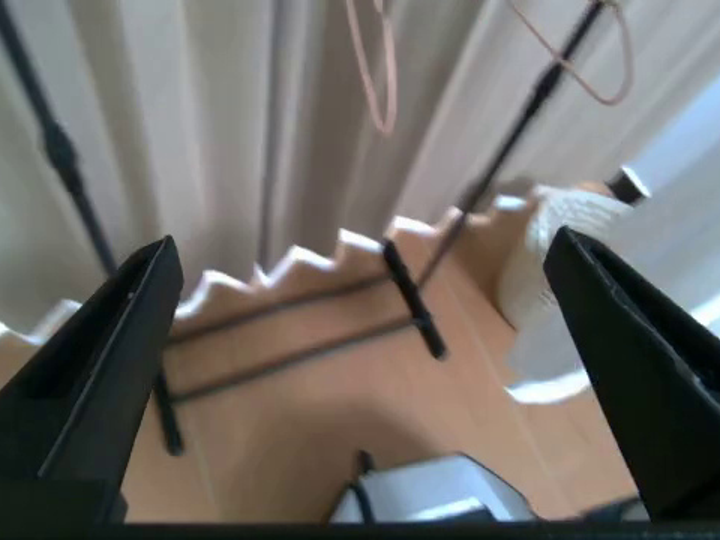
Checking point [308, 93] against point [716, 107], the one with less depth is point [308, 93].
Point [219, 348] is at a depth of 1.33m.
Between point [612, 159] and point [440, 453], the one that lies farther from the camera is point [612, 159].
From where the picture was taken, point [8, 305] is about 1.10m away.
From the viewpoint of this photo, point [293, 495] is 1.18m away.
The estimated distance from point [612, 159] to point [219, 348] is 1.50m.
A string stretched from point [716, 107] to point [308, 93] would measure 1.33m.
